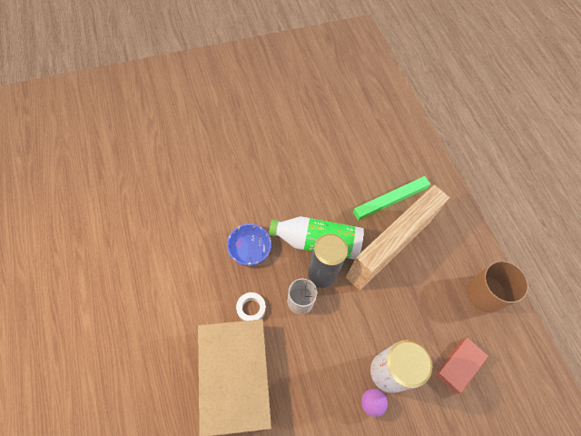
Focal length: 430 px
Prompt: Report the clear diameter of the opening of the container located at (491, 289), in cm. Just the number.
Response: 7.0

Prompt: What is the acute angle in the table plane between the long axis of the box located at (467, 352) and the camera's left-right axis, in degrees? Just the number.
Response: 45

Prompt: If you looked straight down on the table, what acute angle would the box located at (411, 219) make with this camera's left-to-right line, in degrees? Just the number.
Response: 43

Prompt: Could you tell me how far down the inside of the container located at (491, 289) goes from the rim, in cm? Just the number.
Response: 7.3

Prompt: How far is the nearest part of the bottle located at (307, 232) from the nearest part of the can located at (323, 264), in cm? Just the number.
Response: 0.6

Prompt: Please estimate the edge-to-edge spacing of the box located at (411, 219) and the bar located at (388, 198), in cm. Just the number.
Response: 3.3

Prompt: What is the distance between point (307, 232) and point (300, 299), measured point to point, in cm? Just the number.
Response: 11.9

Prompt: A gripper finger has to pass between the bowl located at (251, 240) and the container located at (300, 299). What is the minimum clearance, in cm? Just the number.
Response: 7.1

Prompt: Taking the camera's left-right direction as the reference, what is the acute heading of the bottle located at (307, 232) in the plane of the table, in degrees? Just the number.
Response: 11

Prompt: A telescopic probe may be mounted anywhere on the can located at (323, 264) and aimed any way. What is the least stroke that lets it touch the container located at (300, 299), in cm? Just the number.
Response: 1.4

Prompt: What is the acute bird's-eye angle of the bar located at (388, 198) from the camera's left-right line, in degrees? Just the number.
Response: 27

